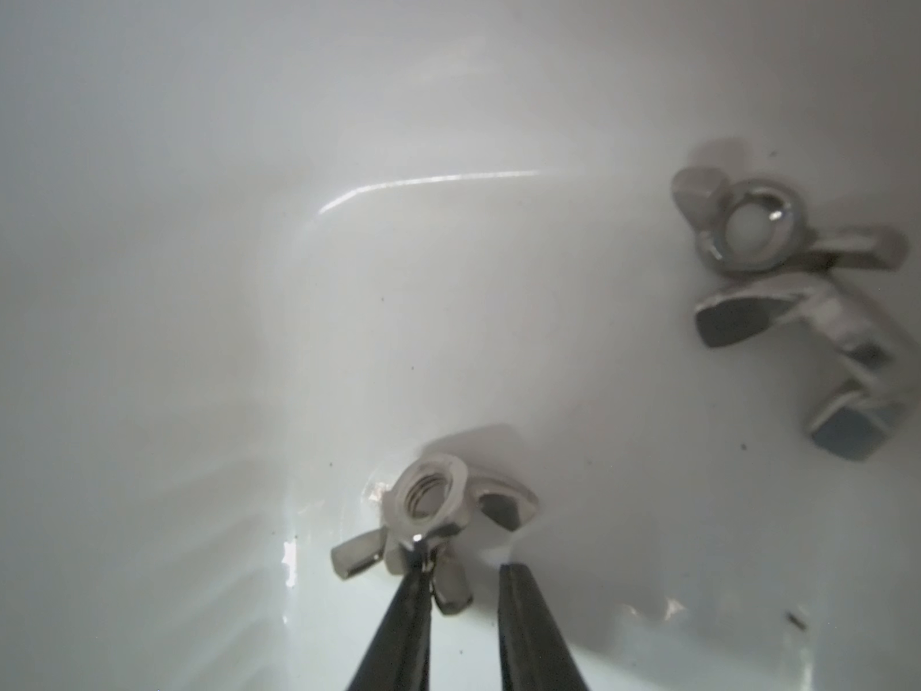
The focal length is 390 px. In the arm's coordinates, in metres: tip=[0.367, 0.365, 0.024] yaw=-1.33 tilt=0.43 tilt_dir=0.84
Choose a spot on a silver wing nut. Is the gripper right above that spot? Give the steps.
Silver wing nut: pixel (427, 514)
Going straight down, the gripper lands at: (440, 578)
Gap right in the image ≈ -0.004 m
Gap up in the image ≈ 0.013 m
Image right, in the arm's axes = (cos(yaw), sin(yaw)) = (cos(-1.33), sin(-1.33)) = (0.238, -0.971)
Image up, in the arm's axes = (-sin(yaw), cos(yaw)) = (0.971, 0.238)
Move = gap right × image right + gap up × image up = -0.004 × (0.238, -0.971) + 0.013 × (0.971, 0.238) = (0.012, 0.007) m
New position = tip + move = (0.367, 0.365) + (0.012, 0.007) = (0.379, 0.372) m
Distance to move = √(0.012² + 0.007²) = 0.014 m
Lined up (within 0.02 m)? 0.014 < 0.02, so yes
